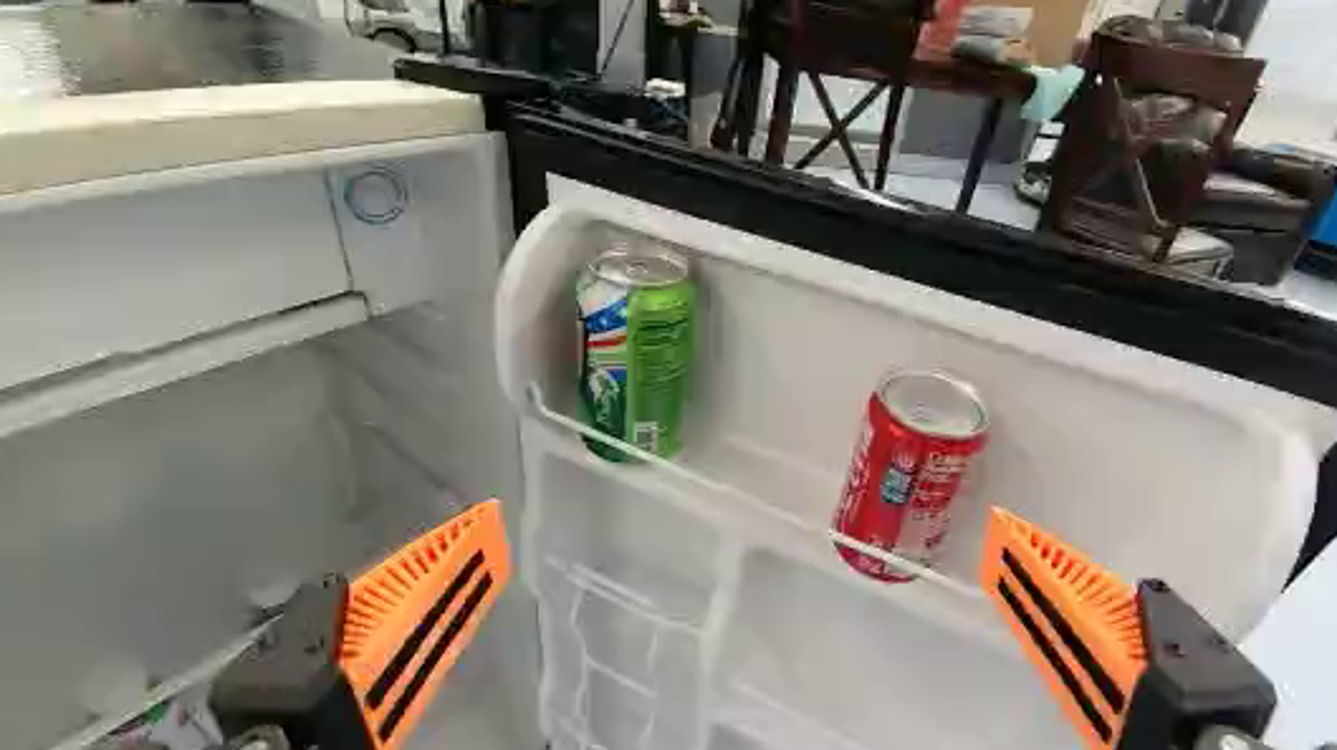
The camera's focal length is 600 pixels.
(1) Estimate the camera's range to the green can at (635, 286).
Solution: about 301 millimeters
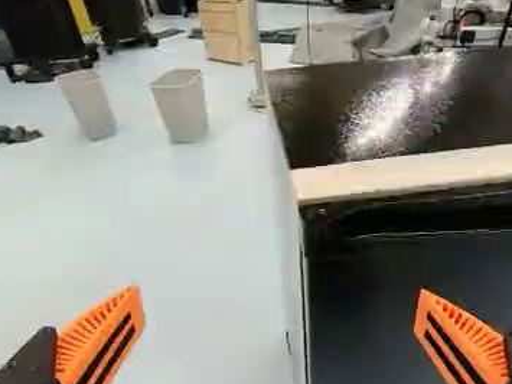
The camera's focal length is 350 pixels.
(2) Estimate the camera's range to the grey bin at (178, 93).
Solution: about 1943 millimeters
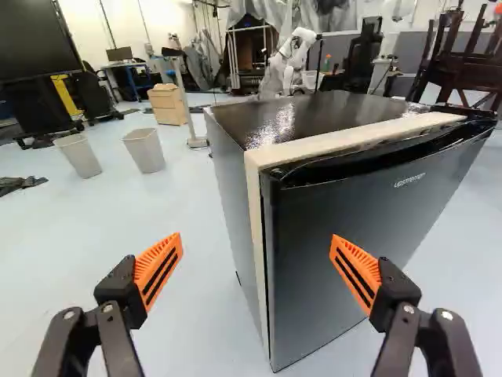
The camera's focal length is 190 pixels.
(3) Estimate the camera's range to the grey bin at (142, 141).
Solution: about 1696 millimeters
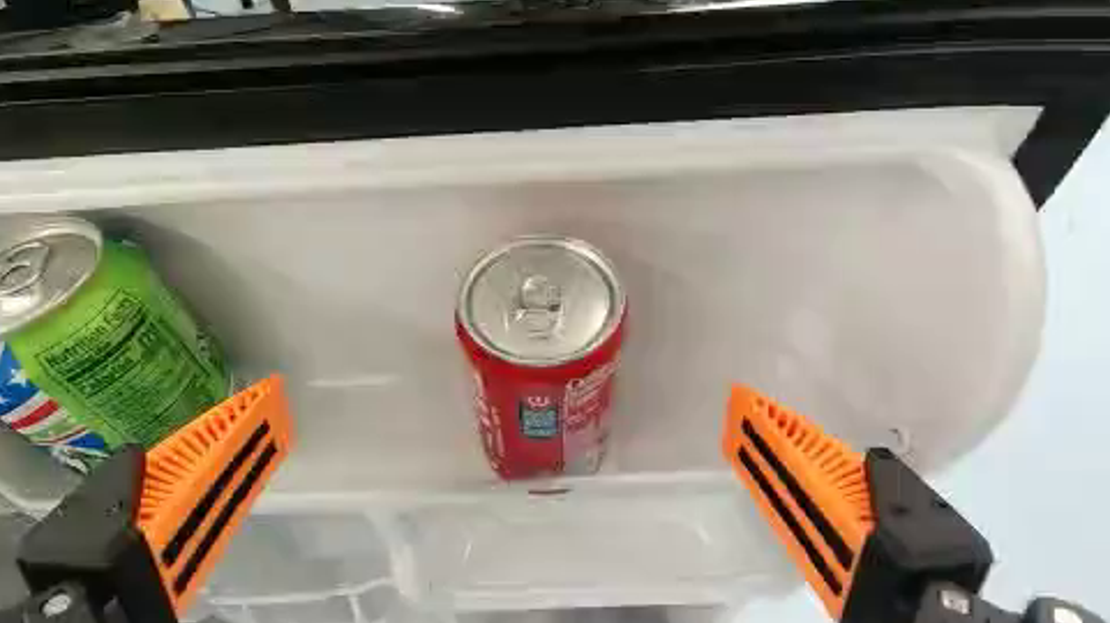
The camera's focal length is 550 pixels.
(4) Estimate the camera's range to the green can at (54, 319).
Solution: about 163 millimeters
